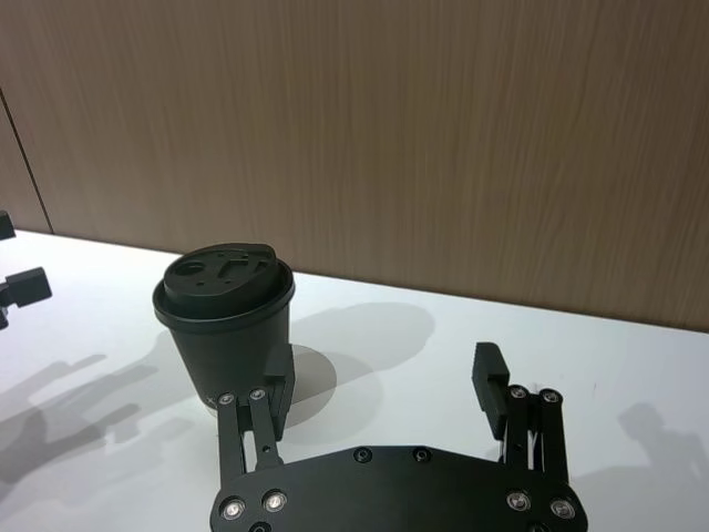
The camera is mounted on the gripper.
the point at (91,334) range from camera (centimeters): 39.6
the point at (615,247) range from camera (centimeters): 37.4
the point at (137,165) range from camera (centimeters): 50.2
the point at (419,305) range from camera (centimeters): 42.6
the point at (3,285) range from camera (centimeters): 24.2
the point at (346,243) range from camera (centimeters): 46.0
